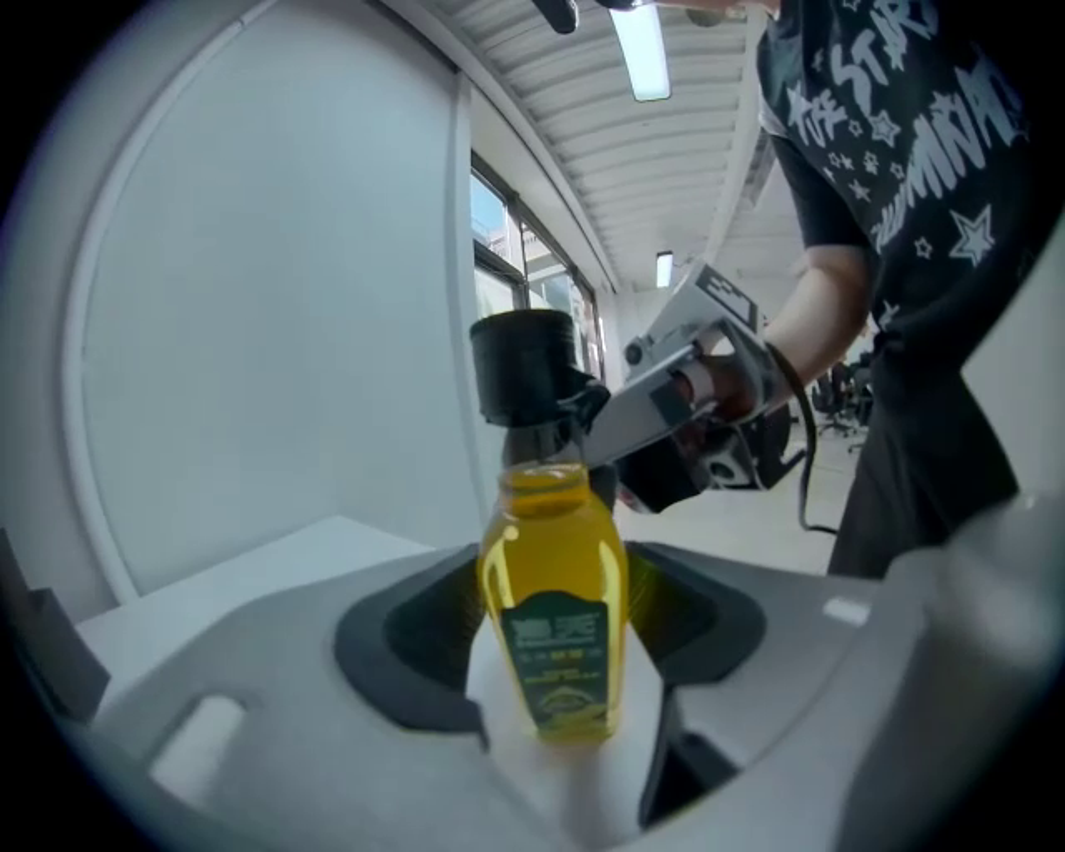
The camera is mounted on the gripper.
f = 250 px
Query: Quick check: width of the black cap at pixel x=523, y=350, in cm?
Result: ~3.4 cm
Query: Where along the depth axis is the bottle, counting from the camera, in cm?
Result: ~8.0 cm
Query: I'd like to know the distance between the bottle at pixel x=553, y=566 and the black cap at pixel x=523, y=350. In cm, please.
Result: ~7.4 cm
